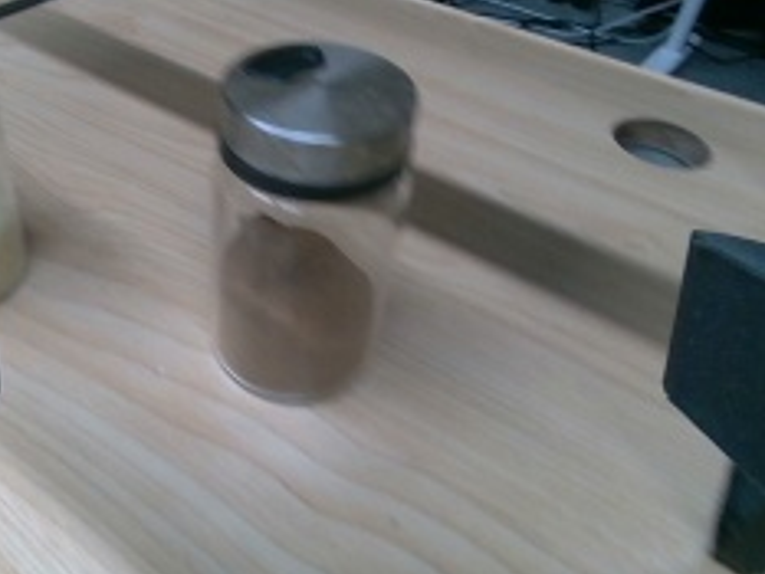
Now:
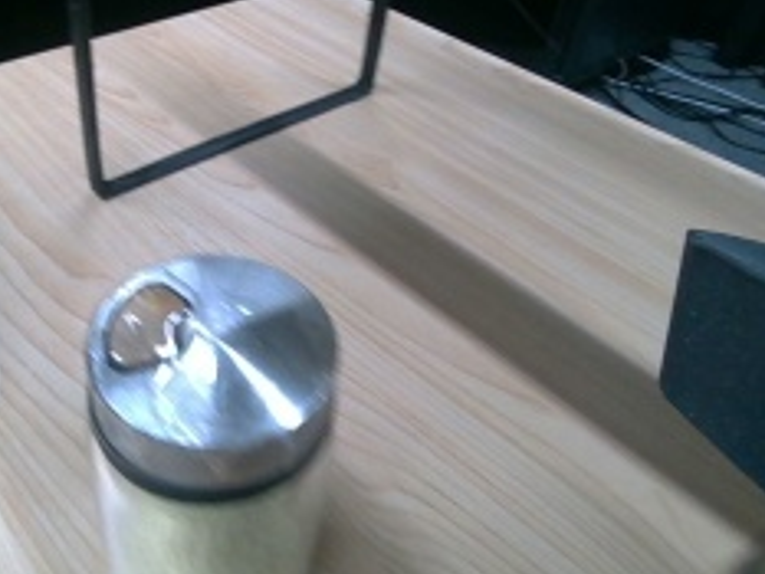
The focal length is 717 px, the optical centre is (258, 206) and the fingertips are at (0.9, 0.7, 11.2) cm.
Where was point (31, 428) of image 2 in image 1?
out of view
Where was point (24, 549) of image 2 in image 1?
out of view
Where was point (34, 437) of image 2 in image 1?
out of view
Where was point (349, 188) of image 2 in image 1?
[94, 37]
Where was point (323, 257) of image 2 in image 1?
[67, 83]
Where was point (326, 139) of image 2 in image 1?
[78, 7]
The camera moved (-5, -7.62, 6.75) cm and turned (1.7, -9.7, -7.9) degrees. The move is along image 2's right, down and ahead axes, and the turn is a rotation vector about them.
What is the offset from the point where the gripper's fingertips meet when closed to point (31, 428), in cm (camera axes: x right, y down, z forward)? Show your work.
In image 1: out of view, so can't triangulate
Depth: about 21.1 cm
Right of the camera = (x - centre x) * depth / focal length = (31 - 258) * 21.1 / 717 = -6.7 cm
Down from the camera = (y - centre y) * depth / focal length = (428 - 206) * 21.1 / 717 = 6.5 cm
From the fingertips = (right, down, depth) - fingertips = (-6.7, 6.5, 21.1) - (0.9, 0.7, 11.2) = (-7.6, 5.8, 9.9) cm
Between the fingers? no
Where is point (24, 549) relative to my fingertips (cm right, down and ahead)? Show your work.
In image 1: out of view, so can't triangulate
Depth: about 18.1 cm
Right of the camera = (x - centre x) * depth / focal length = (24 - 258) * 18.1 / 717 = -5.9 cm
Down from the camera = (y - centre y) * depth / focal length = (549 - 206) * 18.1 / 717 = 8.7 cm
From the fingertips = (right, down, depth) - fingertips = (-5.9, 8.7, 18.1) - (0.9, 0.7, 11.2) = (-6.8, 8.0, 6.9) cm
Between the fingers? no
